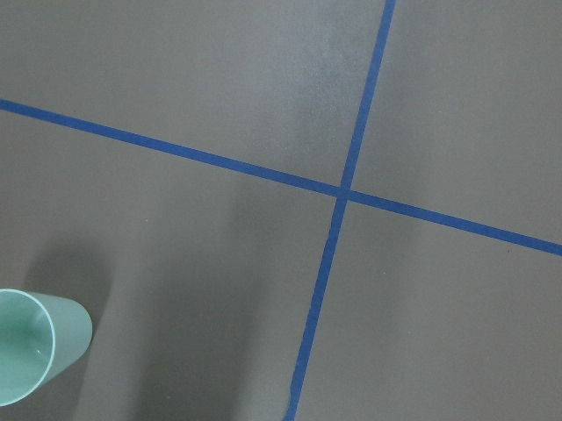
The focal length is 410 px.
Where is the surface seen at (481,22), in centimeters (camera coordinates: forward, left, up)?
(41.9, -20.8, 19.4)

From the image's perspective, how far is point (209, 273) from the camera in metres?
0.370

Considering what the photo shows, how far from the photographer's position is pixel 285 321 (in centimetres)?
36.4

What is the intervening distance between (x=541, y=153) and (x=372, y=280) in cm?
21.0

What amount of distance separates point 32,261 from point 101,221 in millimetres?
71

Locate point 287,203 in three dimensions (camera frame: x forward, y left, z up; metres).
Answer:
(0.382, -0.006, 0.006)

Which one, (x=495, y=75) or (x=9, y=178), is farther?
(x=495, y=75)

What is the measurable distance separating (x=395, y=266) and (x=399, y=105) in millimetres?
158

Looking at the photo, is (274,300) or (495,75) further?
(495,75)

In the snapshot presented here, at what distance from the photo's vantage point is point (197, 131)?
393 millimetres

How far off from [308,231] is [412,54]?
21.1 centimetres

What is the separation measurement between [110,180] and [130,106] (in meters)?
0.076

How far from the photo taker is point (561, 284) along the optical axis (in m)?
0.375

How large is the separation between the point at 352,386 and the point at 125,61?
0.377 meters

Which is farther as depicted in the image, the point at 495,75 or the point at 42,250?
the point at 495,75

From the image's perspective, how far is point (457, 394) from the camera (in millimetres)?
356

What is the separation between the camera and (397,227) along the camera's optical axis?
1.249ft

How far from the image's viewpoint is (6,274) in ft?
1.200

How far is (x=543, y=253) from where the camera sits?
1.245 ft

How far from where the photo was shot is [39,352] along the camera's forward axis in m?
0.345

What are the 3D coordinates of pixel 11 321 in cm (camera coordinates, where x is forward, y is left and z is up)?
(32.8, 21.9, -9.2)
